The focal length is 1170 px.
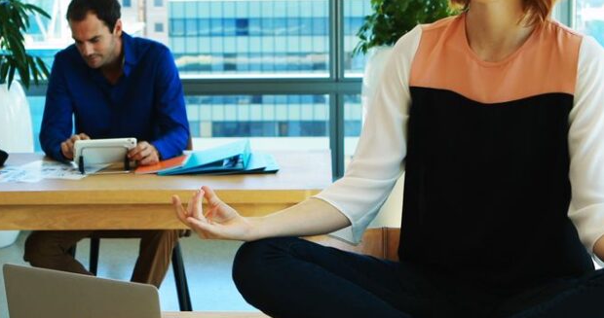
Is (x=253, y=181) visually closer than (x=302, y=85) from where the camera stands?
Yes

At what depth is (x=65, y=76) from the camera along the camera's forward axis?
376cm

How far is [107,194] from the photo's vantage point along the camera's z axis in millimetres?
2980

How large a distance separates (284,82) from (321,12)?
1.24 ft

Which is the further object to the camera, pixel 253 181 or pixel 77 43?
pixel 77 43

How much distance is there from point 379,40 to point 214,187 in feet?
6.30

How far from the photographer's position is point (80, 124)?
12.5 feet

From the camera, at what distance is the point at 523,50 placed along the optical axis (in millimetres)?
2265

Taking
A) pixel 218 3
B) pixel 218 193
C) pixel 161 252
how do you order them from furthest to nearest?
pixel 218 3, pixel 161 252, pixel 218 193

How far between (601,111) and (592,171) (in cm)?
12

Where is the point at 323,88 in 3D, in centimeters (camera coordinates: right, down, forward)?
(10, -34, 560)

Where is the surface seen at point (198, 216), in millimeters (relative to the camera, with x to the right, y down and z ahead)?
(-185, 103, 2090)

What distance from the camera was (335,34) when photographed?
18.2ft

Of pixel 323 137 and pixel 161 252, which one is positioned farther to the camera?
pixel 323 137

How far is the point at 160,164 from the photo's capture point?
11.0 ft

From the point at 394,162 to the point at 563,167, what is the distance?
1.10 feet

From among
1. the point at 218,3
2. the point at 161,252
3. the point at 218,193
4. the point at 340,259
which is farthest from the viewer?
the point at 218,3

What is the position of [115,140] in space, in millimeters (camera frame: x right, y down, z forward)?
(-524, -52, 3275)

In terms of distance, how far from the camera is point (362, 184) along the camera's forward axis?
2.32 meters

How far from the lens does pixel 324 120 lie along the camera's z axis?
567cm

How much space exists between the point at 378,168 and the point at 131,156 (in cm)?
115

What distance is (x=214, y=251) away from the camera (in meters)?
5.21

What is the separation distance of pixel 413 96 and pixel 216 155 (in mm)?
1089
